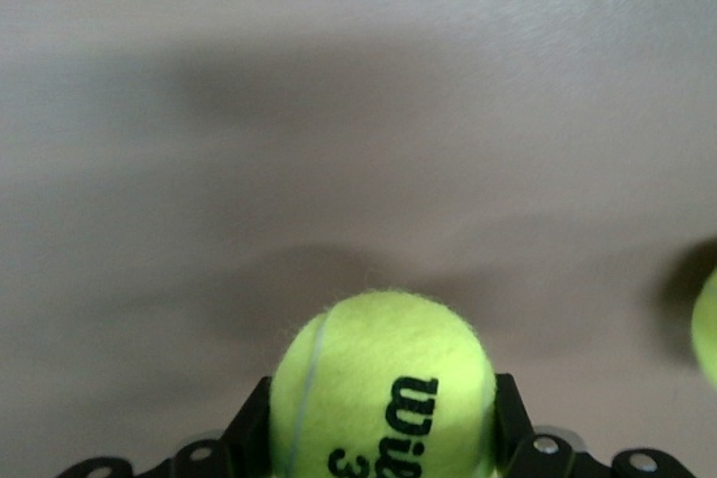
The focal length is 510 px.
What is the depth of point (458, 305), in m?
0.21
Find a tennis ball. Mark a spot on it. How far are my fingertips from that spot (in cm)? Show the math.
Where the fingertips would meet: at (386, 396), depth ≈ 16.4 cm
Tennis ball: at (383, 387), depth ≈ 11.6 cm
Forward = object depth − fingertip depth = 11.6 − 16.4 = -4.8 cm
Right of the fingertips ≈ 0.2 cm
Down from the fingertips ≈ -2.0 cm
Total distance = √(forward² + right² + down²) = √((-4.8)² + 0.2² + (-2.0)²) = 5.2 cm
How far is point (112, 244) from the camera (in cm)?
19.5
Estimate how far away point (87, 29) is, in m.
0.17
